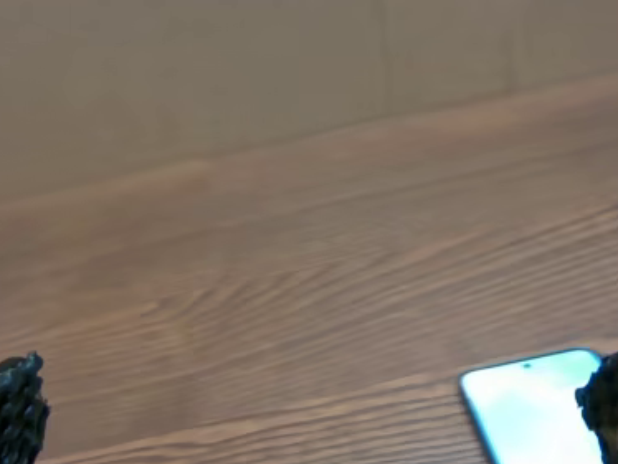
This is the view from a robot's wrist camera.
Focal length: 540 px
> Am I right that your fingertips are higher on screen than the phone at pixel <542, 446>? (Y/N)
Y
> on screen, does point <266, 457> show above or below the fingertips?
below
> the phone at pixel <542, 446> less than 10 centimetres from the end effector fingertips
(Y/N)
N
